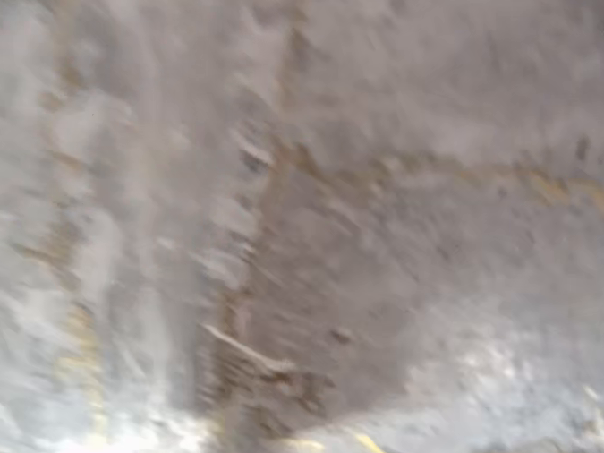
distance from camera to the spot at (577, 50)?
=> About 10.0 centimetres
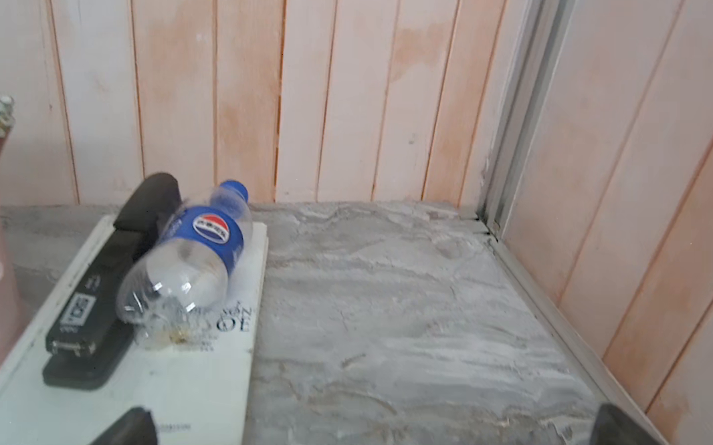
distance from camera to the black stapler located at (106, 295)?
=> About 29.7 centimetres
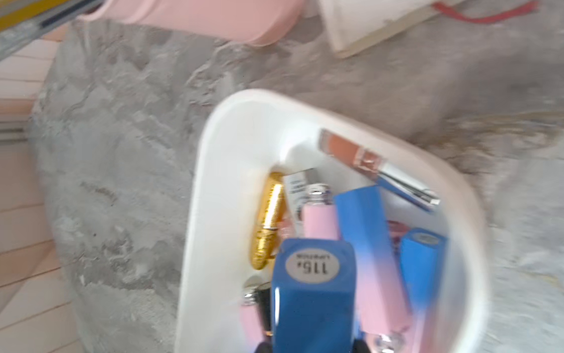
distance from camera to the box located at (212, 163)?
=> About 21.2 centimetres
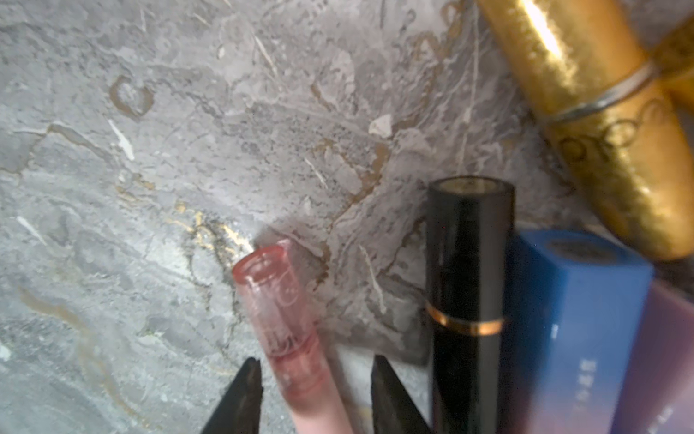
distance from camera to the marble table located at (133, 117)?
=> About 8.9 centimetres
